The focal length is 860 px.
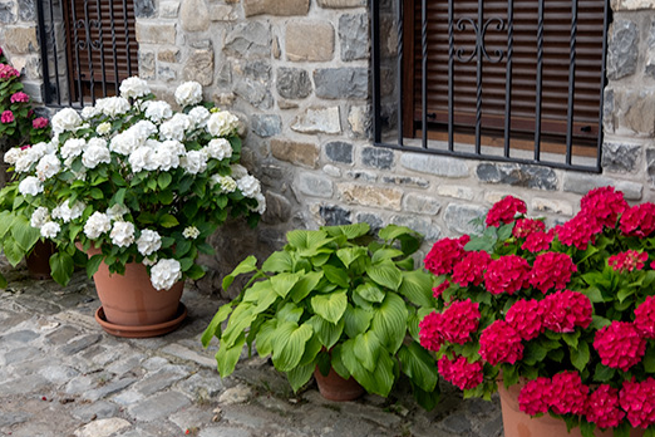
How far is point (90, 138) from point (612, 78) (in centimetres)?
240

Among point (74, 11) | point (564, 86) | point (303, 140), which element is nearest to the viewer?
point (564, 86)

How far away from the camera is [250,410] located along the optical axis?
11.4 ft

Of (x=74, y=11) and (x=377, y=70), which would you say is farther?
(x=74, y=11)

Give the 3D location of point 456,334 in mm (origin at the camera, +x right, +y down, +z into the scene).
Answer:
(389, 352, 2636)

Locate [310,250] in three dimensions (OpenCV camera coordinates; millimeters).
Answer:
(-70, 130, 3501)

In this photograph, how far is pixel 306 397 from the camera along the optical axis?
11.8 feet

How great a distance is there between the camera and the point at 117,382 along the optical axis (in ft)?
12.3

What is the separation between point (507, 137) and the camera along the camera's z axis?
3.45 meters

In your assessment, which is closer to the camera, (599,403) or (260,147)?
(599,403)

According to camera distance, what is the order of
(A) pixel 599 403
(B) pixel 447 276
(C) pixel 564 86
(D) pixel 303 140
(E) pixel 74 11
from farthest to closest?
(E) pixel 74 11 → (D) pixel 303 140 → (C) pixel 564 86 → (B) pixel 447 276 → (A) pixel 599 403

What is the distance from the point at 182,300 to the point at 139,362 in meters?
0.78

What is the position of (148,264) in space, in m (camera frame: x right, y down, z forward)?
(-0.83, 0.21, 3.99)

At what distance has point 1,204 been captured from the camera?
185 inches

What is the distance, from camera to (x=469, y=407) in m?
3.49

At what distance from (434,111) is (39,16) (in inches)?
115

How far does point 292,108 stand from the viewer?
13.6 ft

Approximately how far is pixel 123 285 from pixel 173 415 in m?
0.92

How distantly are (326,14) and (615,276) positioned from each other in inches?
74.0

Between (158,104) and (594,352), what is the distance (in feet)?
8.24

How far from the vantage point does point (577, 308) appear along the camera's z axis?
248 cm

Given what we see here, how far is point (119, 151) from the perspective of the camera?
3.92 meters

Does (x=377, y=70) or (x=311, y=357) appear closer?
(x=311, y=357)
